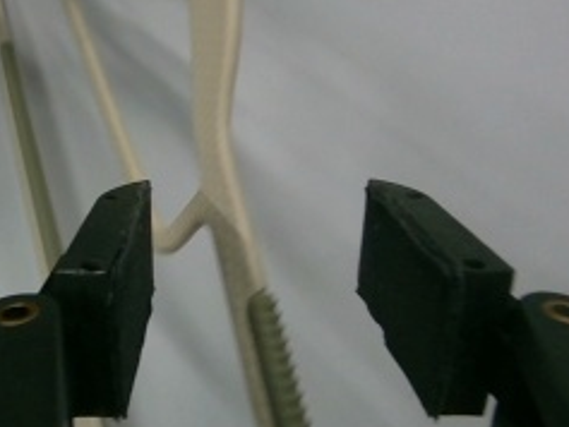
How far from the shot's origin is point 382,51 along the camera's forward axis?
0.222 metres

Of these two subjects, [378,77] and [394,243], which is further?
[378,77]

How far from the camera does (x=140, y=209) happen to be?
0.093 m

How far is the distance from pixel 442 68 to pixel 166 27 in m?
0.122

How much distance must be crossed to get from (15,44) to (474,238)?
0.772 ft

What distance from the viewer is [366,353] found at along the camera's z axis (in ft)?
0.530

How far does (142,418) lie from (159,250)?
0.175 feet

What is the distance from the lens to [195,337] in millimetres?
164

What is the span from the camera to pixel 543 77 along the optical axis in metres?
0.211

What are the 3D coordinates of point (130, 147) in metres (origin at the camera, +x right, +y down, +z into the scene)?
(-0.061, -0.026, 0.201)

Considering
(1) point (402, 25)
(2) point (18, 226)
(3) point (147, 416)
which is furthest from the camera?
(1) point (402, 25)

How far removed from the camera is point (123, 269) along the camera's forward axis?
0.253 feet

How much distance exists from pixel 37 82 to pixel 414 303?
203 millimetres

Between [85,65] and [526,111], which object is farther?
[85,65]

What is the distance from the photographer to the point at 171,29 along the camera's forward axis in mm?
234

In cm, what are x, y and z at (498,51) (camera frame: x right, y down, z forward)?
(8.5, -6.5, 21.9)

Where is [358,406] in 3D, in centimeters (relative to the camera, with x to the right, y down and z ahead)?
(2.0, 5.5, 15.4)

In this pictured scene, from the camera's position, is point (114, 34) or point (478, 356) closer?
point (478, 356)

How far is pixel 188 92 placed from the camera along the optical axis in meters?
0.213

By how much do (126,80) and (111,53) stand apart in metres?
0.019

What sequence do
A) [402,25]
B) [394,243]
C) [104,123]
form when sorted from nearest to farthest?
1. [394,243]
2. [104,123]
3. [402,25]

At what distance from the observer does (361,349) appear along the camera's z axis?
16.2 centimetres

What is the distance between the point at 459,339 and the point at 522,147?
0.140 m
